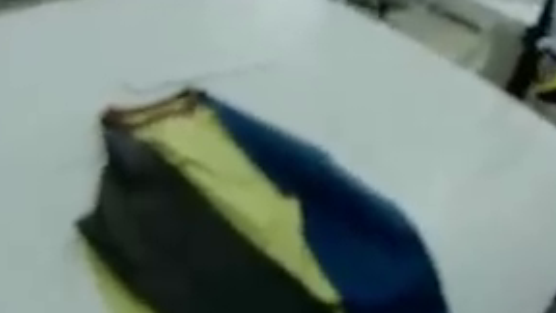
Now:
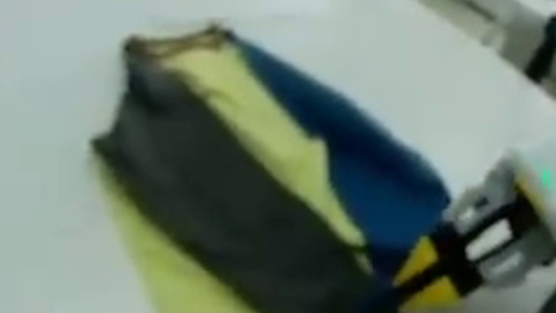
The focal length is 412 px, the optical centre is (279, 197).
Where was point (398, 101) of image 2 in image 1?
[375, 144]
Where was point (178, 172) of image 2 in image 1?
[158, 247]
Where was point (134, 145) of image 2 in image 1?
[114, 223]
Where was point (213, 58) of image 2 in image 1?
[187, 124]
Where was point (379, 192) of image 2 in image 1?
[355, 245]
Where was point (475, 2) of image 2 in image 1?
[458, 15]
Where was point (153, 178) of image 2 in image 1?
[135, 255]
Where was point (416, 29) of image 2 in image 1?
[392, 62]
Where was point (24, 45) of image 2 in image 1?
[7, 122]
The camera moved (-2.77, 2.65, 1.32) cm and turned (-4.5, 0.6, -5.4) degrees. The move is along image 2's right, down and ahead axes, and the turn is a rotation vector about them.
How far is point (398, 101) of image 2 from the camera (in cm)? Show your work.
Match in image 1: (375, 144)
Lens distortion: too large to triangulate
Depth: about 53.2 cm
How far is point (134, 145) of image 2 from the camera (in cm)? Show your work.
Match in image 1: (114, 223)
Lens distortion: too large to triangulate
Depth: about 33.6 cm
